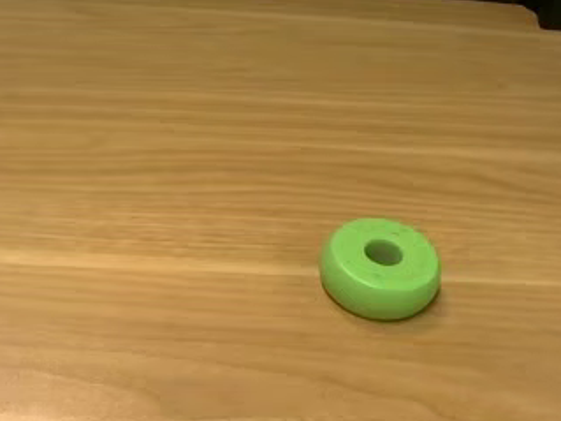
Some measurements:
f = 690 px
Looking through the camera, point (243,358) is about 27 centimeters away.
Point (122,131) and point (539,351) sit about 24 centimeters from each other.
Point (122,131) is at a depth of 39 centimeters.
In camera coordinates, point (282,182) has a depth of 37 centimeters.
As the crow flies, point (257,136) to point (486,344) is 18 centimeters.
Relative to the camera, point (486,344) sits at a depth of 29 centimeters.
